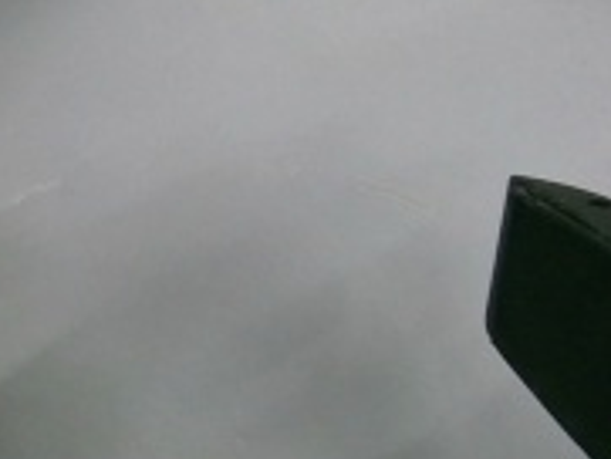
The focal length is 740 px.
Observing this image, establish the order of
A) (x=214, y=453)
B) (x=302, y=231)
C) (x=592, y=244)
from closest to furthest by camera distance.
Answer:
(x=592, y=244) → (x=214, y=453) → (x=302, y=231)

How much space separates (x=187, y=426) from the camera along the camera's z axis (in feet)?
0.36

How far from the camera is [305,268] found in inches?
5.07

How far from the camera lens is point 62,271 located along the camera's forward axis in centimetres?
11.8

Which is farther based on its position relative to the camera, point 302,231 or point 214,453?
point 302,231

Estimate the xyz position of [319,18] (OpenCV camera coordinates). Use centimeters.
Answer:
(0.3, -4.7, 16.4)

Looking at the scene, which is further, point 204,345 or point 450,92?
point 450,92

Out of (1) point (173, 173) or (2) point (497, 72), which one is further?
(2) point (497, 72)

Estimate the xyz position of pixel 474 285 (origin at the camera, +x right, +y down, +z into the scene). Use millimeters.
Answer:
(27, 9, 134)

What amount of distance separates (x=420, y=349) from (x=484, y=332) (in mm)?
11

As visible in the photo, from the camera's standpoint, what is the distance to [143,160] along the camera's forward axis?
0.13m

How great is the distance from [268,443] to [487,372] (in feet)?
0.12

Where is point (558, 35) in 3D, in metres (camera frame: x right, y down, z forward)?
(0.055, -0.044, 0.176)

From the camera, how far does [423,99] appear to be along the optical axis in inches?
6.16

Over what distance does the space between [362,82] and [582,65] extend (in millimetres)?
50

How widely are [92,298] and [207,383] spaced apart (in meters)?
0.02

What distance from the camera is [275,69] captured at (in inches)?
6.03

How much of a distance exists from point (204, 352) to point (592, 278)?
0.187ft

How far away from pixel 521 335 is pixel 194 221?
5.7 cm

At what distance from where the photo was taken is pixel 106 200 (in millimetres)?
127

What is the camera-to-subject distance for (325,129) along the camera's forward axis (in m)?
0.15

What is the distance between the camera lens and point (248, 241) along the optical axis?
0.424 ft

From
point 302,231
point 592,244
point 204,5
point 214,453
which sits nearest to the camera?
point 592,244
